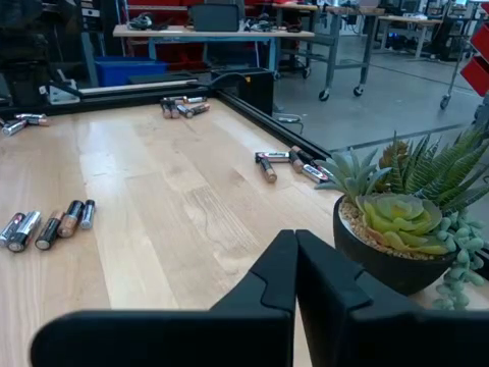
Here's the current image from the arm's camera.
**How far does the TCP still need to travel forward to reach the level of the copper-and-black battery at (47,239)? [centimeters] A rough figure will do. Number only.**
17

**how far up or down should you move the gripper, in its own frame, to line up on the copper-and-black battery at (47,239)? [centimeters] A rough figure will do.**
down 10

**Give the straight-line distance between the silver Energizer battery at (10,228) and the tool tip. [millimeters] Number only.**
330

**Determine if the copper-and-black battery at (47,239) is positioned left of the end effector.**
Yes

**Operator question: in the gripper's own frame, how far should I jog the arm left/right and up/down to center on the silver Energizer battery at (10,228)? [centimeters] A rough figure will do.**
left 26; down 10

